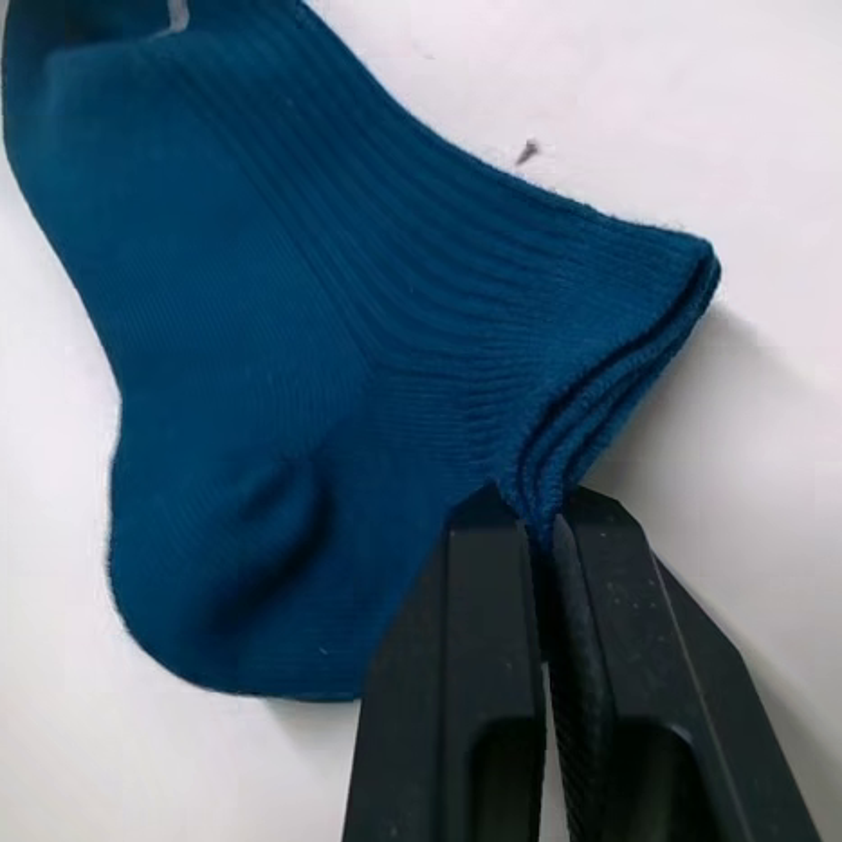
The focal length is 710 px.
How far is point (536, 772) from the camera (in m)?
0.06
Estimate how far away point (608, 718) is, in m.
0.06
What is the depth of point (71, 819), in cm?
10.7
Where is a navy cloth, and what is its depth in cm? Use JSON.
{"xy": [357, 325], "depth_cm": 12.5}
